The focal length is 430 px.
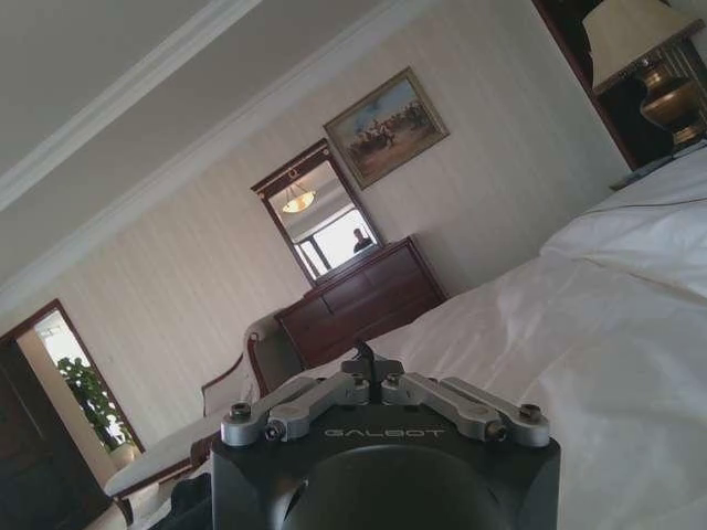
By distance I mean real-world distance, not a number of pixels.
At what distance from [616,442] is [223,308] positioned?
3674 millimetres

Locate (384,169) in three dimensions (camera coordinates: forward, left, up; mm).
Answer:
(3393, -285, 776)

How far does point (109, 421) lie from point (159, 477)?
65.96 inches

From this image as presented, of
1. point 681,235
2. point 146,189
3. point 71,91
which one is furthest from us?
point 146,189

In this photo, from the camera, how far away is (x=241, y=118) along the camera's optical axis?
3.53m

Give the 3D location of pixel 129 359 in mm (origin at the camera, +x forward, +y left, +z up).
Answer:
(4070, 2071, -864)

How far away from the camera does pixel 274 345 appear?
10.482ft

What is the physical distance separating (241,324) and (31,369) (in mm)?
2471

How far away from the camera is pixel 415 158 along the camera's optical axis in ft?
10.95

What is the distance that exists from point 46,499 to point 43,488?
0.345ft

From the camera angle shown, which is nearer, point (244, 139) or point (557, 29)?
point (557, 29)

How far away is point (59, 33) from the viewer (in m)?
2.10

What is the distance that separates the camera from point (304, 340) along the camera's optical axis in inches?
125.68

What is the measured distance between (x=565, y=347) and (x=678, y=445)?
263mm

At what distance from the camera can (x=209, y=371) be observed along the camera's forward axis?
390.6cm

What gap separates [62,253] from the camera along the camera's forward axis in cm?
397.7

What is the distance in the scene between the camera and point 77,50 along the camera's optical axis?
2243mm

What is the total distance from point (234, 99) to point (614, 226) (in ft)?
10.05

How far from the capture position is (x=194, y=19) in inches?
97.74

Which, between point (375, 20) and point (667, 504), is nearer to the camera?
point (667, 504)

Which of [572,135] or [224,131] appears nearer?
[572,135]

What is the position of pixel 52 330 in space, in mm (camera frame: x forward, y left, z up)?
(4357, 3009, -635)

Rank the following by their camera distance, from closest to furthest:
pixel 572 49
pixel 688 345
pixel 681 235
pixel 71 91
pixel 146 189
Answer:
1. pixel 688 345
2. pixel 681 235
3. pixel 71 91
4. pixel 572 49
5. pixel 146 189
